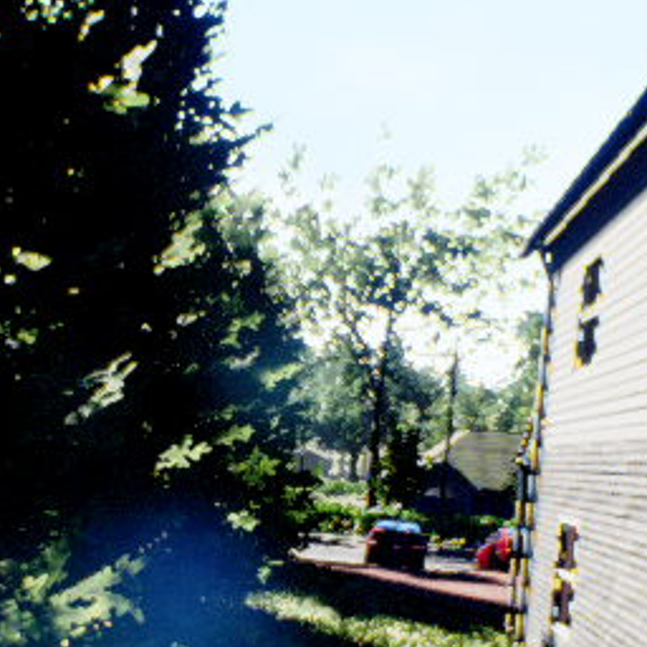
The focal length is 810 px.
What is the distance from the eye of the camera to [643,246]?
9.53 metres

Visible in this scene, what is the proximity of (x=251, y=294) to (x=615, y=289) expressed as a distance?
13665 millimetres

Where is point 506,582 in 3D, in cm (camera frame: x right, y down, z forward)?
(481, 696, 2118)

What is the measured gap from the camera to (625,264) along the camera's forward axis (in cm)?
1007

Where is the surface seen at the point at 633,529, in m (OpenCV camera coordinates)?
(3.17, 2.19, 8.50)

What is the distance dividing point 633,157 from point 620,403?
2.79 meters

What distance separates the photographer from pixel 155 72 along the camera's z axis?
12241 millimetres

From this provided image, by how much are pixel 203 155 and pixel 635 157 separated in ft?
17.5

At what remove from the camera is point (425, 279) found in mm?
51666

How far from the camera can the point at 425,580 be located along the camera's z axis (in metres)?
20.3

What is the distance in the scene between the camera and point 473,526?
4868 cm

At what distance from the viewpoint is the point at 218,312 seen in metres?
17.3

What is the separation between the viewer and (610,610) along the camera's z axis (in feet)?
28.9

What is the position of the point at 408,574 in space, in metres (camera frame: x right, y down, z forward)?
(2.21, 6.73, 20.92)

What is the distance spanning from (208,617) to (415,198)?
39401 millimetres

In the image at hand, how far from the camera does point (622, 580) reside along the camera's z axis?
8565 mm
